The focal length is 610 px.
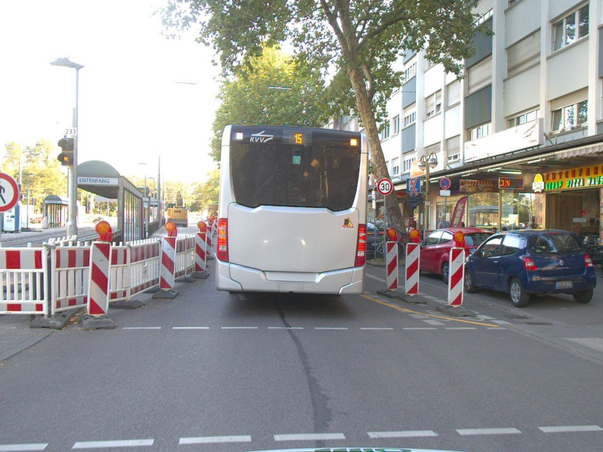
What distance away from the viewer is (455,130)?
1229 inches

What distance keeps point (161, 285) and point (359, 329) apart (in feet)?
16.2

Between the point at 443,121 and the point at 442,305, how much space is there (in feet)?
74.9

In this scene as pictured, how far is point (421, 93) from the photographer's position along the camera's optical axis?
3628cm

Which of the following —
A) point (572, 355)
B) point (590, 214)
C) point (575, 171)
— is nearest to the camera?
point (572, 355)

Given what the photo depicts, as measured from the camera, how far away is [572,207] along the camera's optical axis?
25.7m

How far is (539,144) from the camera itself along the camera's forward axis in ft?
61.7

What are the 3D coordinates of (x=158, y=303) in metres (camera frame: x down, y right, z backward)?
(1.38, -2.68, -11.61)

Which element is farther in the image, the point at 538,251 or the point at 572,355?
the point at 538,251

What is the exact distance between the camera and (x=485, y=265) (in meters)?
13.5

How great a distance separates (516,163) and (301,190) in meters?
12.8

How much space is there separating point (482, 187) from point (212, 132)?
41480mm

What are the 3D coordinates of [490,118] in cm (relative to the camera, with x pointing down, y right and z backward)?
(-451, 827, -2625)

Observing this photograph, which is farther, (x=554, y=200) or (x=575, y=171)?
(x=554, y=200)

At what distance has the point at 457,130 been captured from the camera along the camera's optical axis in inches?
1217

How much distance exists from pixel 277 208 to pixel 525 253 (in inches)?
212

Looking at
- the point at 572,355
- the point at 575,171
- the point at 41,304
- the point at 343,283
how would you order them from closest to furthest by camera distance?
the point at 572,355, the point at 41,304, the point at 343,283, the point at 575,171

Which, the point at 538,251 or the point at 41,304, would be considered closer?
the point at 41,304

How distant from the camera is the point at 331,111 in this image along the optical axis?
26.8 metres

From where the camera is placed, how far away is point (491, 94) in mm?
26188

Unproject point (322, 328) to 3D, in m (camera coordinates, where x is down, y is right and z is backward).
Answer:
(1.47, 0.31, -9.14)

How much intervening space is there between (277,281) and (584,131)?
47.6ft

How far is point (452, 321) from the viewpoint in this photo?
33.1 ft
